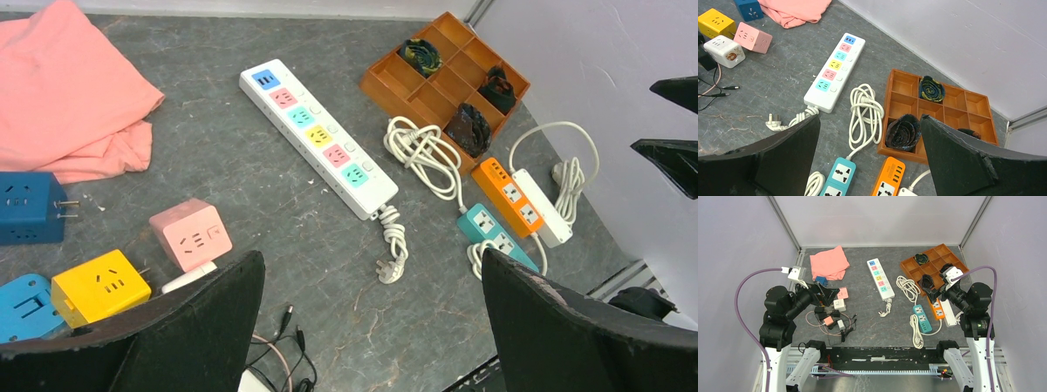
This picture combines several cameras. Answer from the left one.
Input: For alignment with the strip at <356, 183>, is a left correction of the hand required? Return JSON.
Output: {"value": true}
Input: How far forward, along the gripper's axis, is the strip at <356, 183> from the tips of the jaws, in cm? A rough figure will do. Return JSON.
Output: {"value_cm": 31}
